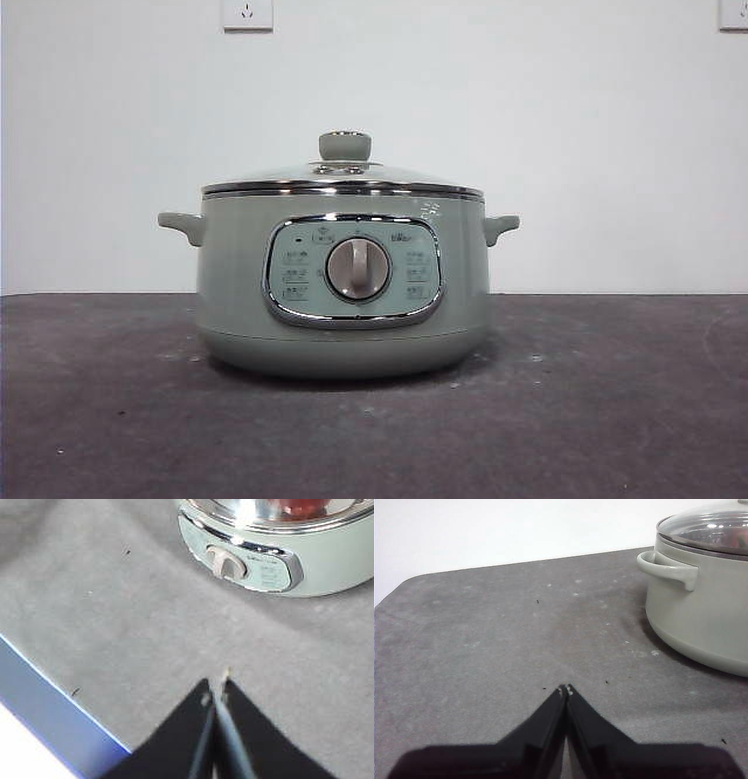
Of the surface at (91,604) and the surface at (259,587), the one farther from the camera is the surface at (91,604).
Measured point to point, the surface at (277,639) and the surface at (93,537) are twenty-four centimetres apart.
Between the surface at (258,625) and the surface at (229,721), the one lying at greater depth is the surface at (258,625).
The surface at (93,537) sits sixty centimetres from the camera.
